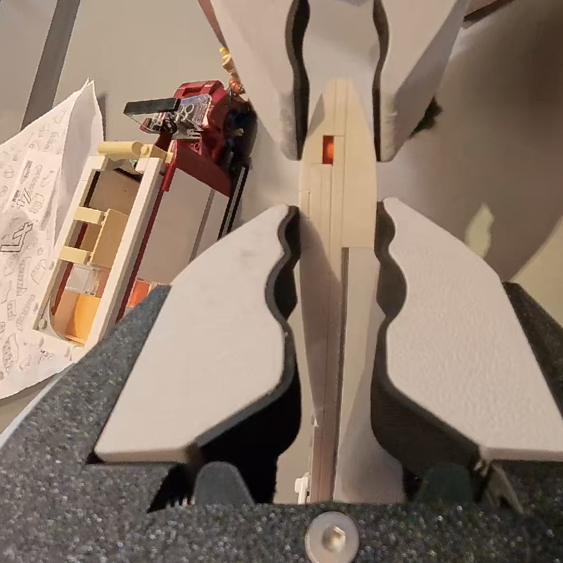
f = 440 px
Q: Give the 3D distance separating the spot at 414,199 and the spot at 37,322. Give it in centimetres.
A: 22.0 centimetres
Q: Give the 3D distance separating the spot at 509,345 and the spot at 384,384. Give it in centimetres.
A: 2.5 centimetres
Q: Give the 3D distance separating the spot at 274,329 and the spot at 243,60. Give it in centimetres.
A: 7.9 centimetres
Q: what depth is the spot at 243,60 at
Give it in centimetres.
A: 11.9 centimetres
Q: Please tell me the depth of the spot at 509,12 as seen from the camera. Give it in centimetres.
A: 22.1 centimetres
